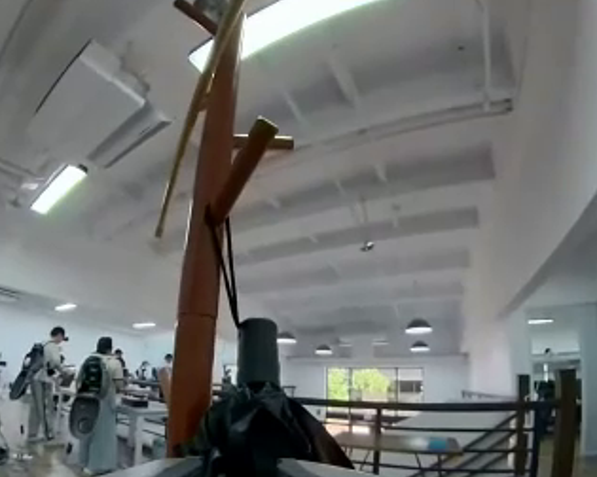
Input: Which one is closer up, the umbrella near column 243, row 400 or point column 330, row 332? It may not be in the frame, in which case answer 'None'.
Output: the umbrella near column 243, row 400
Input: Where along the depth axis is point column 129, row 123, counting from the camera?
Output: 1.83 m
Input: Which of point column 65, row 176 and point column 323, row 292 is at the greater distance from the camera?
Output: point column 323, row 292
